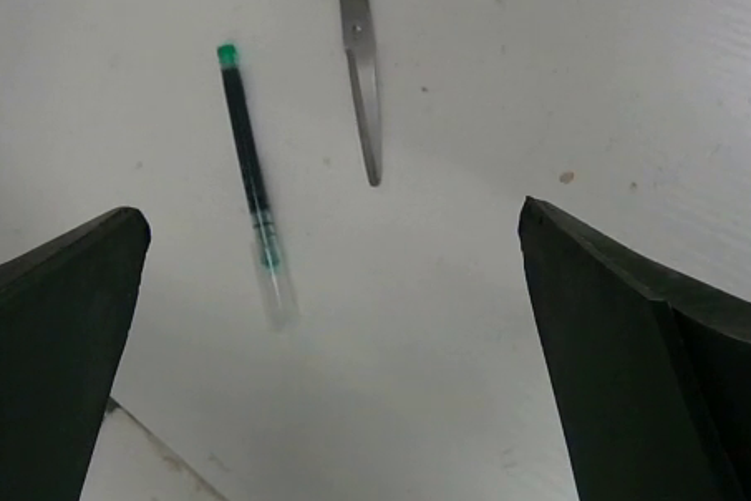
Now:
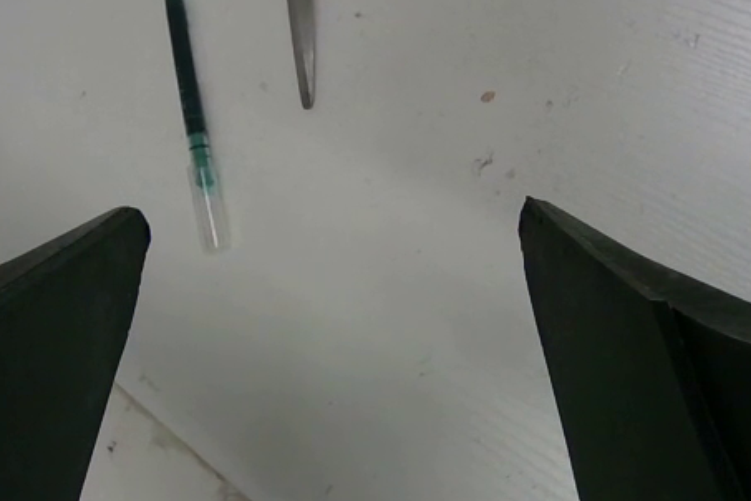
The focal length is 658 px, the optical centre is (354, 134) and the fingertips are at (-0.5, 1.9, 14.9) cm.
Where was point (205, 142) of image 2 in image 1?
[268, 220]
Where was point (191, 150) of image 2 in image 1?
[255, 228]
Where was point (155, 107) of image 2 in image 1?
[214, 181]
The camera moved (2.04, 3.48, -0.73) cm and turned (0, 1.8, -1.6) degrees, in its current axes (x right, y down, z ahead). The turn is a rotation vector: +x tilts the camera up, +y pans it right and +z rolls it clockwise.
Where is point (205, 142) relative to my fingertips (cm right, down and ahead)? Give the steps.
Match in image 1: (268, 220)
Lens distortion: small
Corrected for the turn = (268, 220) rotated by (0, -1.8, 1.6) degrees = (244, 218)
Shift in y = 218 - 142 = 76 px
Pixels from centre = 218 - 134 = 84 px
Depth = (focal length · move down - pixels from centre · move ahead) / shift = (658 · 3.48 - 84 · (-0.73)) / 76 = (2289.84 - (-61.32)) / 76 = 2351.16 / 76 = 30.9 cm
Right of the camera = (x - centre x) · depth / focal length = (205 - 354) · 30.9 / 658 = -7.0 cm
Down from the camera = (y - centre y) · depth / focal length = (142 - 134) · 30.9 / 658 = 0.4 cm
From the fingertips = (right, down, depth) - fingertips = (-7.0, 0.4, 30.9) - (-0.5, 1.9, 14.9) = (-6.5, -1.5, 16.0) cm
Between the fingers? no
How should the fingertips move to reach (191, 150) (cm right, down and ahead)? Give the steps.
Match in image 1: (255, 228)
Lens distortion: small
Corrected for the turn = (255, 228) rotated by (0, -1.8, 1.6) degrees = (231, 225)
Shift in y = 225 - 150 = 75 px
Pixels from centre = 225 - 134 = 91 px
Depth = (focal length · move down - pixels from centre · move ahead) / shift = (658 · 3.48 - 91 · (-0.73)) / 75 = (2289.84 - (-66.43)) / 75 = 2356.27 / 75 = 31.4 cm
Right of the camera = (x - centre x) · depth / focal length = (191 - 354) · 31.4 / 658 = -7.8 cm
Down from the camera = (y - centre y) · depth / focal length = (150 - 134) · 31.4 / 658 = 0.8 cm
From the fingertips = (right, down, depth) - fingertips = (-7.8, 0.8, 31.4) - (-0.5, 1.9, 14.9) = (-7.3, -1.1, 16.5) cm
Between the fingers? no
